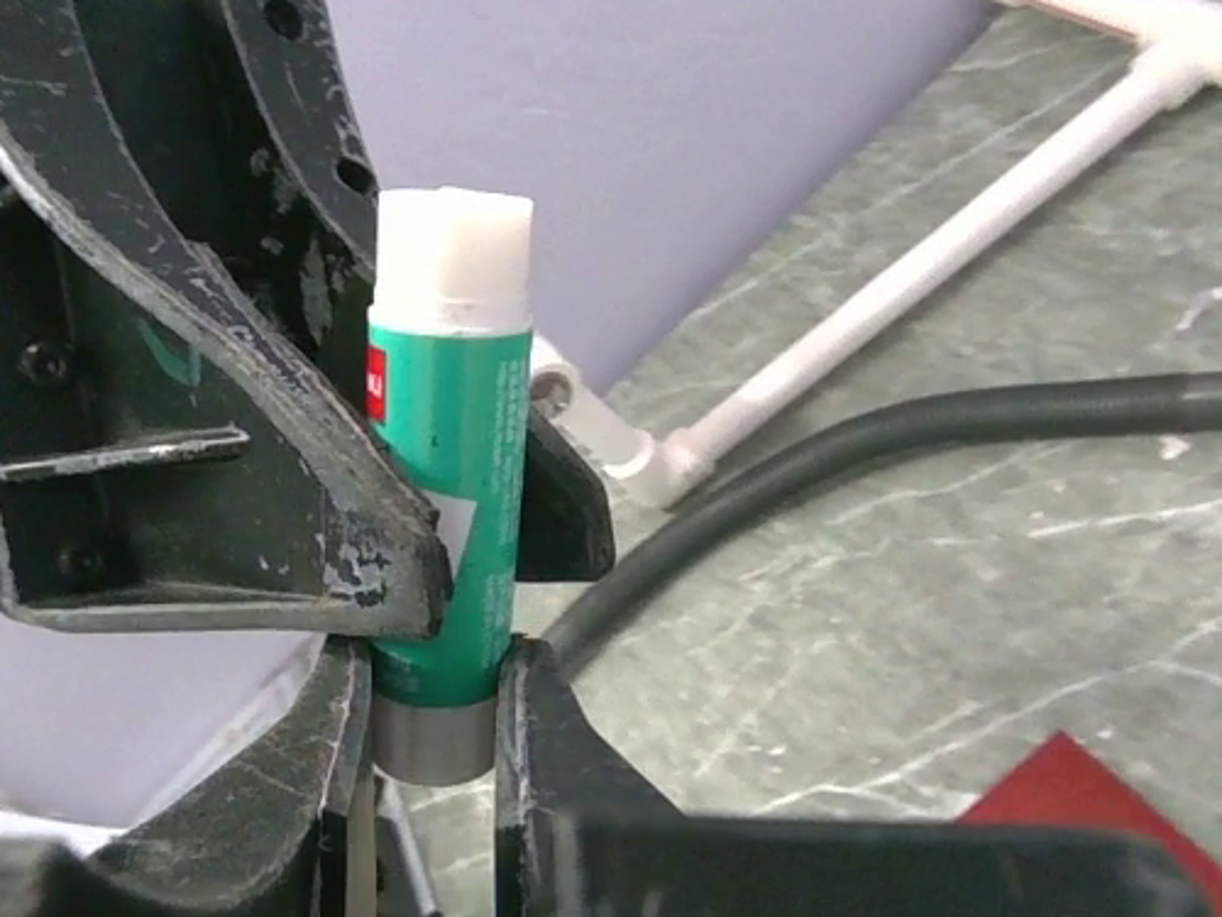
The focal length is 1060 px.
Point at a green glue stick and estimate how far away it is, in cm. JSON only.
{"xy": [448, 321], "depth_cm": 11.8}
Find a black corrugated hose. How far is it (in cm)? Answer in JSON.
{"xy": [1203, 402], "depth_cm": 44.7}
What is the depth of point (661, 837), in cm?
3.3
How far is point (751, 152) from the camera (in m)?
0.708
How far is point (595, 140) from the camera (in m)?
0.670
